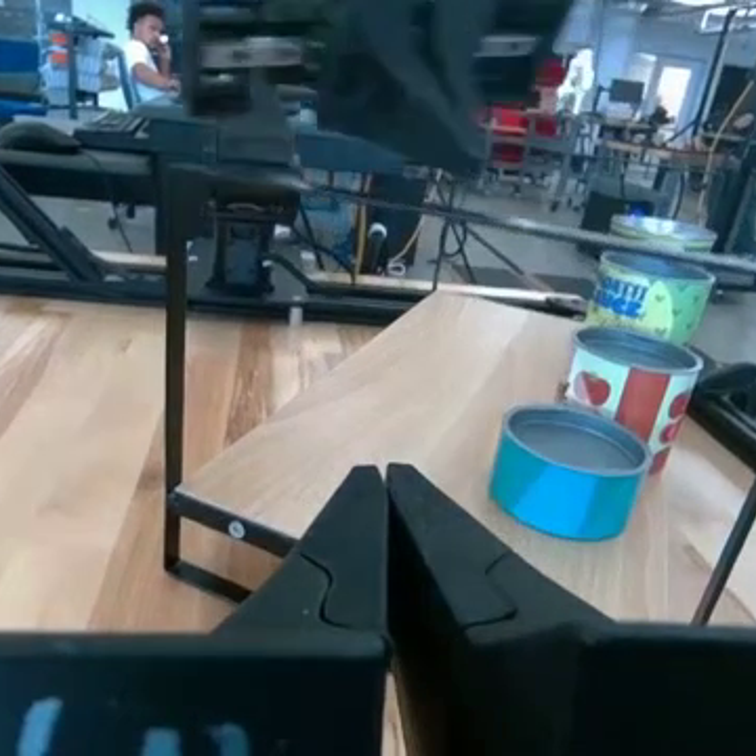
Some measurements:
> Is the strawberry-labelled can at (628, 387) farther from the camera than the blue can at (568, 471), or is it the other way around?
The strawberry-labelled can
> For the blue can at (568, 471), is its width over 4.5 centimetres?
Yes
